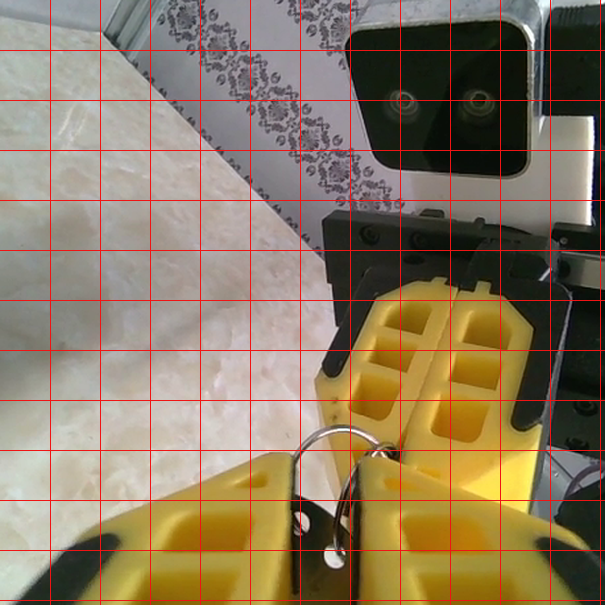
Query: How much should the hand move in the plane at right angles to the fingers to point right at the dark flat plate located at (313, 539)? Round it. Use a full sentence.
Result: Pointing the fingers straight at the dark flat plate located at (313, 539) calls for a shift of 0.00 m left and 0.01 m down.
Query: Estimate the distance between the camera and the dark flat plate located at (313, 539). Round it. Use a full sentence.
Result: Relative to the camera, the dark flat plate located at (313, 539) sits at a depth of 0.10 m.
